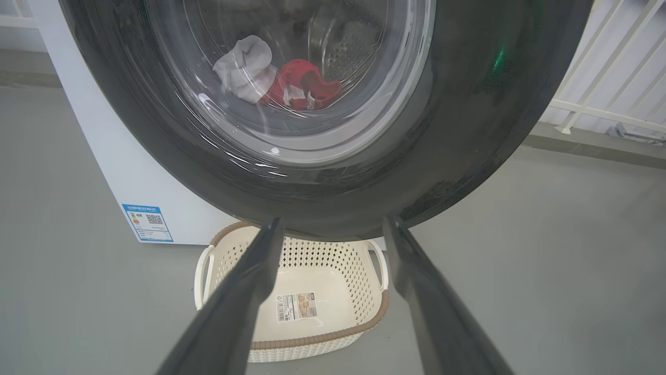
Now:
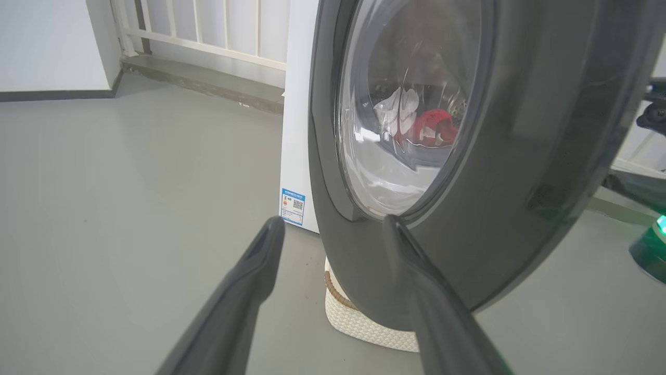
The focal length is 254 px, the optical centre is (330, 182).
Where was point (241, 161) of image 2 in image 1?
[74, 172]
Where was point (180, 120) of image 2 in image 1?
out of view
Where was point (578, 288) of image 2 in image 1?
[474, 218]
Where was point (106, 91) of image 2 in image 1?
out of view
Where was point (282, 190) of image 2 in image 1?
[123, 207]
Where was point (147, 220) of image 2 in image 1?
out of view
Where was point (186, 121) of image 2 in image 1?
out of view
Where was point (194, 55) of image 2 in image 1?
out of view
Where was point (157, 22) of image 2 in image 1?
out of view
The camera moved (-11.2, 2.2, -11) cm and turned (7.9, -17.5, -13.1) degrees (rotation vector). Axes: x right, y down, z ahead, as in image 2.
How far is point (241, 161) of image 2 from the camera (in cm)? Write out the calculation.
In image 1: (74, 172)
Lens distortion: too large to triangulate
Depth by eye: about 92.1 cm
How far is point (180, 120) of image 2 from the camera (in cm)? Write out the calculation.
In image 1: out of view, so can't triangulate
Depth by eye: about 109.9 cm
